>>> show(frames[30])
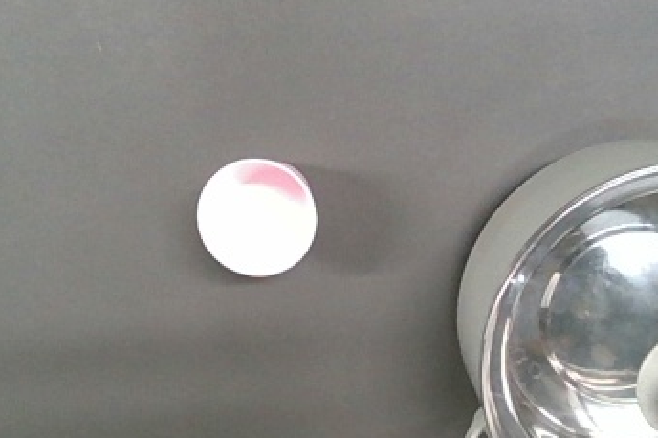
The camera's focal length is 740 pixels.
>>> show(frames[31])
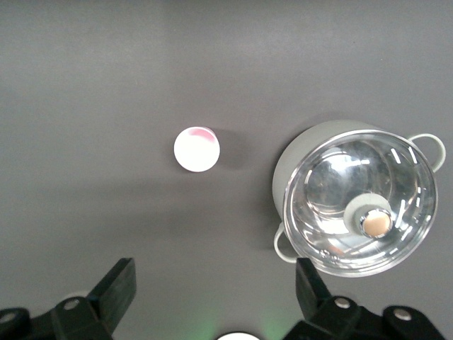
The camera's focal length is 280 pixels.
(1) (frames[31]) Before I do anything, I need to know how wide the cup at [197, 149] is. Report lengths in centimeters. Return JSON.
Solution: {"answer_cm": 7.8}
